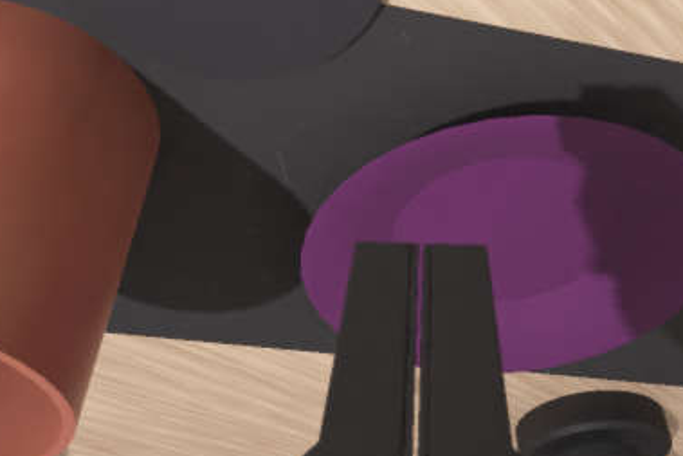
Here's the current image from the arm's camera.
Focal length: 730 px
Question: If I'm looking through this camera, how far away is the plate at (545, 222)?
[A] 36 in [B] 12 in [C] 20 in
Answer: [B] 12 in

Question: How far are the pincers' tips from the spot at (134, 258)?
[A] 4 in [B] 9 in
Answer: [B] 9 in

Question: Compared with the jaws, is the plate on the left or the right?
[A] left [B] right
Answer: [B] right

